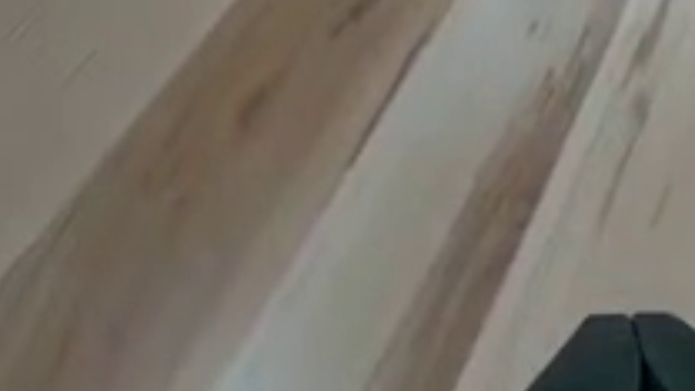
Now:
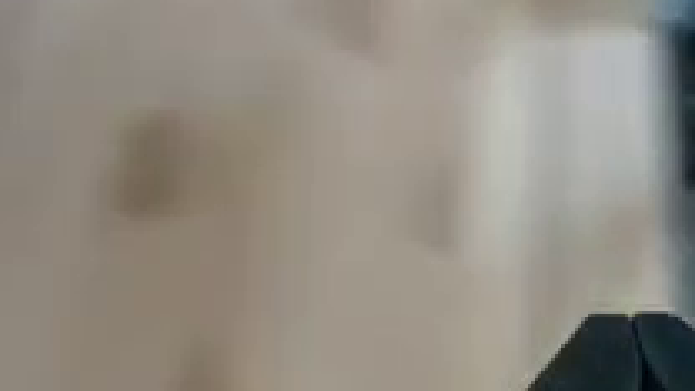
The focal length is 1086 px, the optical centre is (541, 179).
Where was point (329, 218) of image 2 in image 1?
out of view
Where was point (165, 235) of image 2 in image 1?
out of view
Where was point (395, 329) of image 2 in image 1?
out of view
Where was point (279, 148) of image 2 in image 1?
out of view
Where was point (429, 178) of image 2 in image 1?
out of view
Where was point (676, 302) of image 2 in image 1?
out of view
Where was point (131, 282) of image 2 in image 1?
out of view
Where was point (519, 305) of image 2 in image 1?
out of view
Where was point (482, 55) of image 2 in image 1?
out of view
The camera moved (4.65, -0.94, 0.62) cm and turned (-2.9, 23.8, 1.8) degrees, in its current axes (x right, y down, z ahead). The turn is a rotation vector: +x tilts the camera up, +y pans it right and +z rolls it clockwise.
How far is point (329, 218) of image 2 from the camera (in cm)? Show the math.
In image 1: out of view, so can't triangulate
Depth by eye ≈ 35.2 cm
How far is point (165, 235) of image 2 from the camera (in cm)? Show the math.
In image 1: out of view, so can't triangulate
Depth by eye ≈ 30.1 cm
